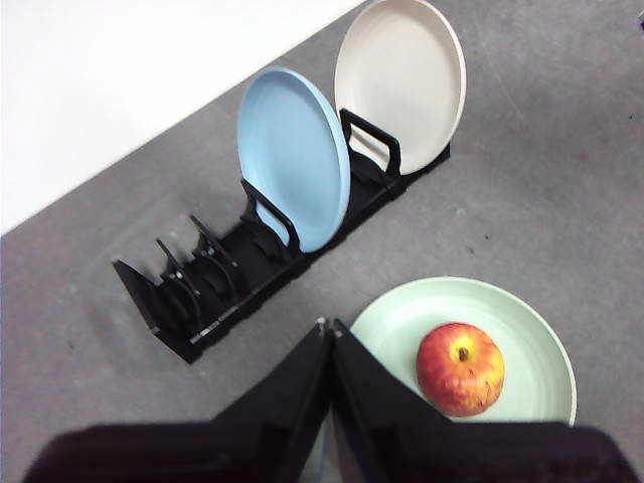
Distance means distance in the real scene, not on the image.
1. Distance from the spot at pixel (x=488, y=23) to the spot at pixel (x=517, y=105)? A rough figure will do. Reply in plain English.
That's roughly 205 millimetres.
2. How distant is the spot at pixel (x=505, y=196) from the spot at pixel (x=551, y=36)? A rough figure will do. Reply in plain English.
They're about 312 millimetres apart.
3. What distance separates the spot at pixel (x=472, y=353) from the spot at pixel (x=541, y=235)? A rough figure will do. Reply in plain English.
roughly 191 millimetres
4. Depth of the spot at pixel (x=472, y=353) from the viewer? A rough figure will do. Reply in plain English.
Roughly 362 millimetres.
5. Which one's further back, the spot at pixel (x=551, y=36) or the spot at pixel (x=541, y=235)? Reply in plain English.
My answer is the spot at pixel (x=551, y=36).
